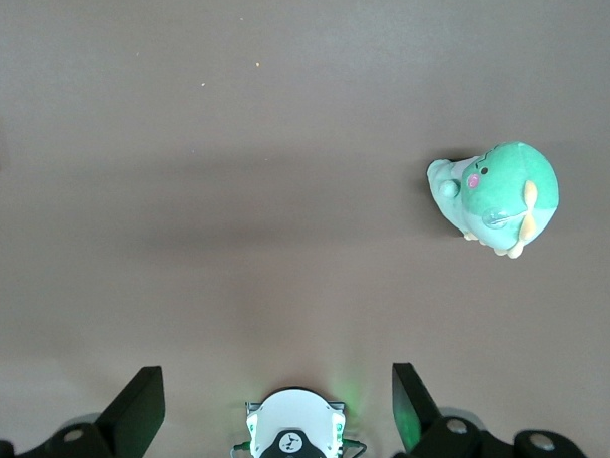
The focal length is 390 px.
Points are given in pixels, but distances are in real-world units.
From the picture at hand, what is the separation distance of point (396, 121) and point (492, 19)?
17.8 centimetres

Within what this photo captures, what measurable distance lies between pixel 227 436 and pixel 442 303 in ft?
1.65

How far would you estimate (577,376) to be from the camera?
705 millimetres

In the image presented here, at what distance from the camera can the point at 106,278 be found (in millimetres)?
661

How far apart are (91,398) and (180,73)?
64.0 cm

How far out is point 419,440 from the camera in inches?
4.26

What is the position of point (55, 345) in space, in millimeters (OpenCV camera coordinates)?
(-463, 216, 712)

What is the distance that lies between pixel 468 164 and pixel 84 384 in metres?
0.78

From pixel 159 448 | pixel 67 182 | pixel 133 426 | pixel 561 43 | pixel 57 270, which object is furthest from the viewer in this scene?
pixel 159 448

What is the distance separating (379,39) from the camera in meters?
0.53

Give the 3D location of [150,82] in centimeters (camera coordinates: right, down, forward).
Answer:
(-22.1, -21.0, 55.2)

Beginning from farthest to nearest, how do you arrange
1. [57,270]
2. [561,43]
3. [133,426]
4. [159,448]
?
1. [159,448]
2. [57,270]
3. [561,43]
4. [133,426]

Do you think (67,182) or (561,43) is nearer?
(561,43)

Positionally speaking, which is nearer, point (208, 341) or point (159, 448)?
point (208, 341)

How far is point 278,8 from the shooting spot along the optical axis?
51.5 centimetres

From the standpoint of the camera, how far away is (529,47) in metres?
0.52

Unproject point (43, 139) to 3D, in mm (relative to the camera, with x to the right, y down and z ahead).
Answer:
(-397, -136, 583)

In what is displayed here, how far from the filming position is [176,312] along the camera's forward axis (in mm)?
680

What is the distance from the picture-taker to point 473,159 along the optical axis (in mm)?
494

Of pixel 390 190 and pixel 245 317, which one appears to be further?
pixel 245 317

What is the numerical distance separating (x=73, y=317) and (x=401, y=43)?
2.309 ft

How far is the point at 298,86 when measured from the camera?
1.800ft

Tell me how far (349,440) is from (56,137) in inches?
28.61
